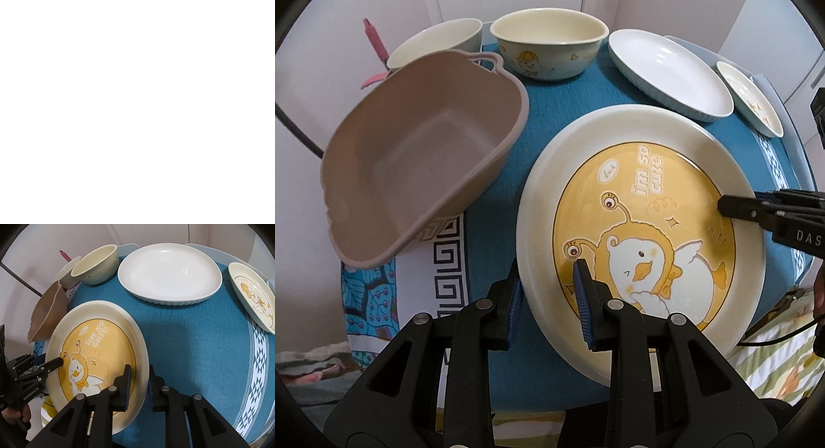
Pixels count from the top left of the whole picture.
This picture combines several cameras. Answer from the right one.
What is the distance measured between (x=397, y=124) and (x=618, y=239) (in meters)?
0.23

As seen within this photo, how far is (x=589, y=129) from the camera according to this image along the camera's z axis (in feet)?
0.44

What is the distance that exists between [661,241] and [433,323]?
0.487 feet

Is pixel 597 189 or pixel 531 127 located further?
pixel 531 127

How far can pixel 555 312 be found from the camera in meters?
0.10

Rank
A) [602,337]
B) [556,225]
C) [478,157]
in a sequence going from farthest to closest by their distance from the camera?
[478,157]
[556,225]
[602,337]

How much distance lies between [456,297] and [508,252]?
52 millimetres

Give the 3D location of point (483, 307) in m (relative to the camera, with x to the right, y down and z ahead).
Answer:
(-0.025, 0.035, 0.072)

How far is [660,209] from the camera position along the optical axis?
0.14 metres

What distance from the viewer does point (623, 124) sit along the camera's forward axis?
0.468 ft

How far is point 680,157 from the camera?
0.505 ft

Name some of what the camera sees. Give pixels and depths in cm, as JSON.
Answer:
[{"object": "round glossy duck plate", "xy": [640, 220], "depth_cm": 14.2}]

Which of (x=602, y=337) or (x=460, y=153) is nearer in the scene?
(x=602, y=337)

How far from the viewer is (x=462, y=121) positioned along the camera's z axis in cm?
17.5

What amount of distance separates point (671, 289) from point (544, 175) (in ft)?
0.39

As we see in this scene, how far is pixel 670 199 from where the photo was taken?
0.15m

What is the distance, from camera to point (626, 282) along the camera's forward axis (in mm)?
129

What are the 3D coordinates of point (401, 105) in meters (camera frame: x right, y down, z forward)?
(-0.144, -0.108, 0.147)
